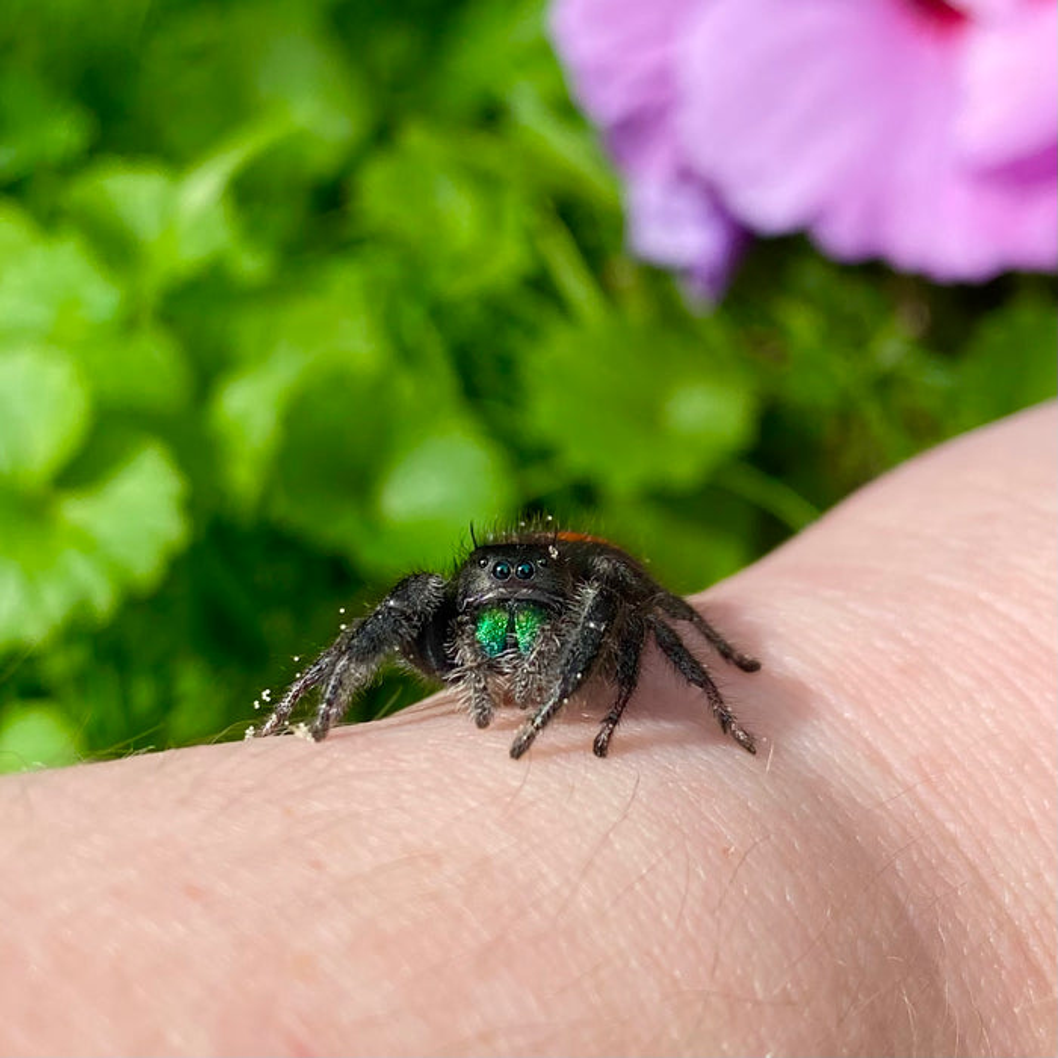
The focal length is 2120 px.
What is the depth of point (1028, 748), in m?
0.093
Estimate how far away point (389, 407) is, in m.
0.125
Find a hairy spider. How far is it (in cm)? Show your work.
Position in the image: (522, 635)
Edge pixels: (295, 680), (757, 662)
Apparent span = √((757 - 295)² + (680 - 662)²) = 462 px
Actual span ≈ 2.0 cm
Depth = focal length · actual span / apparent span = 2120 · 2.0 / 462 = 9.2 cm
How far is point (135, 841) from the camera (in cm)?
7.2
